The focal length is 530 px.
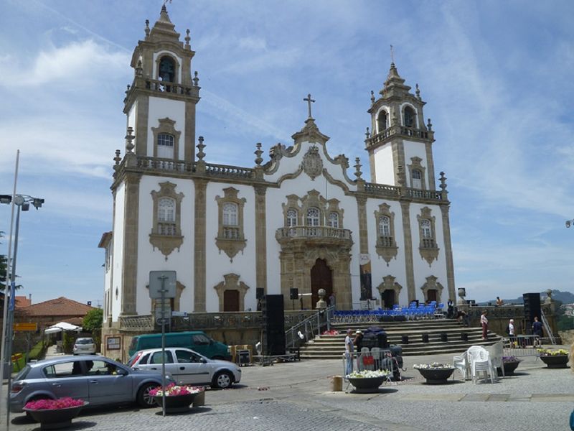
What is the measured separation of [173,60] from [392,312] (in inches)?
848

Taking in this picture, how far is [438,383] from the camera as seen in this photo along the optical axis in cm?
1469

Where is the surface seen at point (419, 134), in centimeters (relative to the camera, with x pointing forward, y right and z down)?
(4284, 1076, -656)

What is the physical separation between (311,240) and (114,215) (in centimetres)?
1283

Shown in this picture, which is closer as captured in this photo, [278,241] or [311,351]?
[311,351]

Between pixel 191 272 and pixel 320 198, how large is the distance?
34.9ft

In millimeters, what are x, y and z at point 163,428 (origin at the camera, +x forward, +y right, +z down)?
(9812, -2290, 3959)

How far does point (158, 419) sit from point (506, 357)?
10.4 meters

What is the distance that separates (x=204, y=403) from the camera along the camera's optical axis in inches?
497

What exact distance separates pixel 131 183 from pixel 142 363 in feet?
54.3

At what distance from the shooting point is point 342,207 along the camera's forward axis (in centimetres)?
3728

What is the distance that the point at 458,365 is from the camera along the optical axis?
49.8 feet

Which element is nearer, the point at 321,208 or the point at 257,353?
the point at 257,353

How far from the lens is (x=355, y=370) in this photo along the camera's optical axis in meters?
15.7

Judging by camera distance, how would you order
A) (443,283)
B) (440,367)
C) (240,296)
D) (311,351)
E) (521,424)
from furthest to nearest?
(443,283), (240,296), (311,351), (440,367), (521,424)

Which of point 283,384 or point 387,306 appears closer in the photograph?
point 283,384

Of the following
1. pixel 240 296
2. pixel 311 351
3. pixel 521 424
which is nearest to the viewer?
pixel 521 424

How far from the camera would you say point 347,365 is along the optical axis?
52.4 feet

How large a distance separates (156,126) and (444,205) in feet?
75.3

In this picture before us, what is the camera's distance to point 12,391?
12.0 m

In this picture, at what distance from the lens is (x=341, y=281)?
3528 cm

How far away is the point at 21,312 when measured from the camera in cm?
4688

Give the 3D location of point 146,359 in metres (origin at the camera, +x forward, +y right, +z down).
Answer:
(15.75, -4.19, 4.30)
